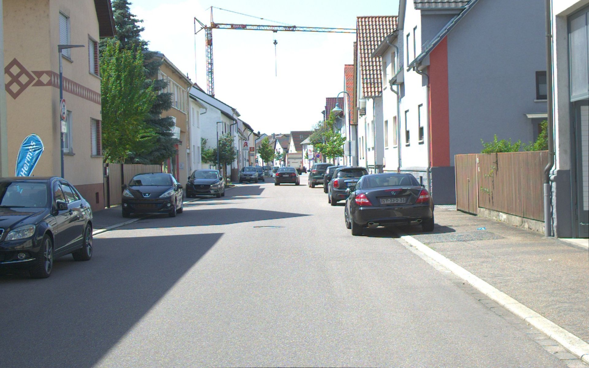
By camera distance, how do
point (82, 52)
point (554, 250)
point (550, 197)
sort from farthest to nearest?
point (82, 52) > point (550, 197) > point (554, 250)

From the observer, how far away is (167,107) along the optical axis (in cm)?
5186

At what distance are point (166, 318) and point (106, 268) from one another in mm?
5929

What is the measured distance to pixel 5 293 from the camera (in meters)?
13.4

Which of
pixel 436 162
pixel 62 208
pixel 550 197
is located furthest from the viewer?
pixel 436 162

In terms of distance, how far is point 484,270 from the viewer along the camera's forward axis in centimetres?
1476

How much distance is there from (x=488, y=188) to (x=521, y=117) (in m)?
8.58

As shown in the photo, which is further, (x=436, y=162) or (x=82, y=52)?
(x=436, y=162)

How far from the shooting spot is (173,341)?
30.1 feet

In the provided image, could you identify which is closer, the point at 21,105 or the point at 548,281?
the point at 548,281

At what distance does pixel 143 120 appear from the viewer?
1741 inches

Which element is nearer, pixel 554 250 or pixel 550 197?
pixel 554 250

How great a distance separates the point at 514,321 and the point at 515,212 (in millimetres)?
13962

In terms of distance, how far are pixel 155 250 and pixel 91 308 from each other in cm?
824

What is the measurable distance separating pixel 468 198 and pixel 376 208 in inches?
368

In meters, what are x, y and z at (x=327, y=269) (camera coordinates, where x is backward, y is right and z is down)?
(-15.48, 0.51, 1.30)

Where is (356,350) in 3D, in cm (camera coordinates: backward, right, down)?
(-878, 53, 142)

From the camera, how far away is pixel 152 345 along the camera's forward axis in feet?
29.6

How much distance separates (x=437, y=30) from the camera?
37144mm

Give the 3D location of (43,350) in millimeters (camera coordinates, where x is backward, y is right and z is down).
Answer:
(-9085, -2157, 1461)

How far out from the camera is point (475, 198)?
29.4 meters

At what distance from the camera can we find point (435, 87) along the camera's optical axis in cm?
3578

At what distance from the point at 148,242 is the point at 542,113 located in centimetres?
1749
